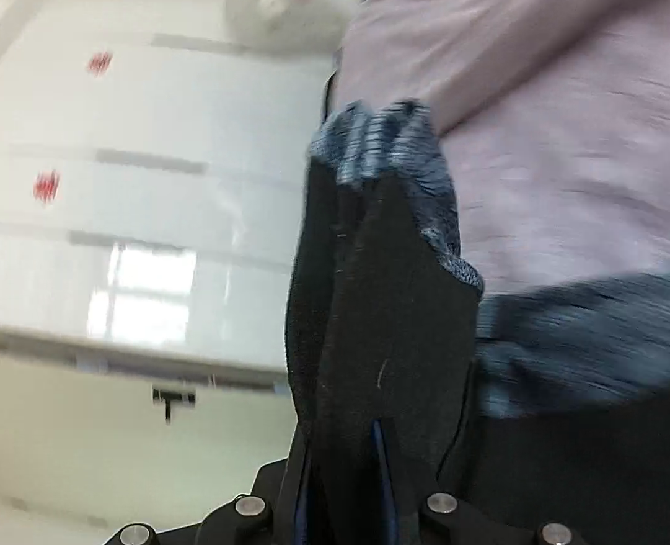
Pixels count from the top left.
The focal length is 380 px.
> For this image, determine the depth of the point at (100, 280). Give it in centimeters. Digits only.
127.3
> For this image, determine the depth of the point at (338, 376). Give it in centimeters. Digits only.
9.6
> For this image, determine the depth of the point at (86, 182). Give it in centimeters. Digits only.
131.5
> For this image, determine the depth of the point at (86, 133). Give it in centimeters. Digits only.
135.4
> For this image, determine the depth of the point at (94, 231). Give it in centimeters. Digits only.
129.3
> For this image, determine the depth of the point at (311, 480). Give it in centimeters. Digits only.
8.5
